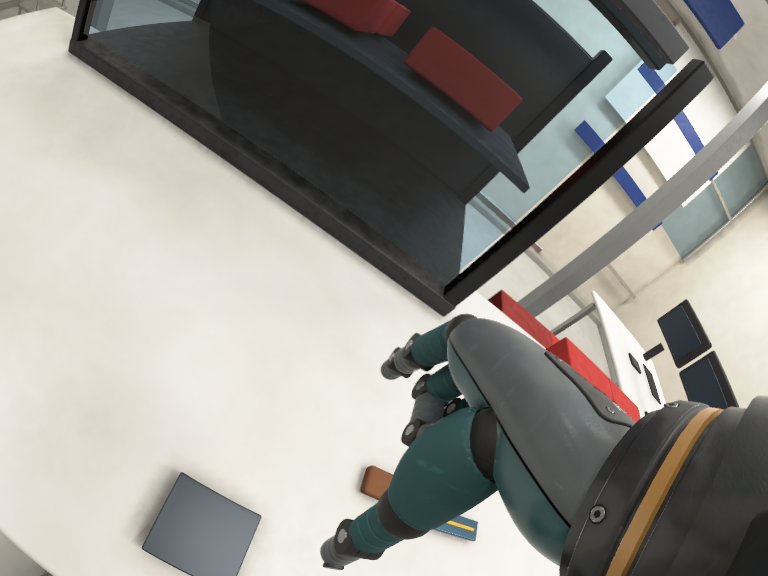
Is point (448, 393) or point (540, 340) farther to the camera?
point (540, 340)

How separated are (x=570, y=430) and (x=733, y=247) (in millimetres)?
5459

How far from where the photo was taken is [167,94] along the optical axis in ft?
2.645

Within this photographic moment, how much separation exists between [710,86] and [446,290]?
4.470m

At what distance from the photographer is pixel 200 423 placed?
1.624 feet

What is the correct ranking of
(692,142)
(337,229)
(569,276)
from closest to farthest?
(337,229) → (569,276) → (692,142)

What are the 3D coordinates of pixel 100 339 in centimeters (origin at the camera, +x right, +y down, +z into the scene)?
(-48.2, 8.8, 45.5)

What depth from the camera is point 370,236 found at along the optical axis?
3.184 feet

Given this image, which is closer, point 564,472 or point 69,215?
point 564,472

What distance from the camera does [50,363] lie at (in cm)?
37.3

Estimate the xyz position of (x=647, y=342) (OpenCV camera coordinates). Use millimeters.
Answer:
(3527, 730, 3727)

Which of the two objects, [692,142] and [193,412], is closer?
[193,412]

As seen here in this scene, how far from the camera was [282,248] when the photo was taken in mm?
833

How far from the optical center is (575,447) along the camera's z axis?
0.212 feet

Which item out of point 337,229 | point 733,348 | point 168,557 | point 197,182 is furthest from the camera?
point 733,348

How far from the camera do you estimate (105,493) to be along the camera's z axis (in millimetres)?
333

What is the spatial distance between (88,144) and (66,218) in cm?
26.8

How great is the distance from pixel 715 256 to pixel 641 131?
4.719 metres

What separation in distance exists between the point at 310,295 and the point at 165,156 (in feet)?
1.808

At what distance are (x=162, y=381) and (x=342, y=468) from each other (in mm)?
361

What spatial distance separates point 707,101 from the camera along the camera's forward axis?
240.6cm

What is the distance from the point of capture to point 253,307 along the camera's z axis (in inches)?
27.18

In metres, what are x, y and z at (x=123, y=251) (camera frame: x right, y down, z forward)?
(-0.521, -0.073, 0.564)
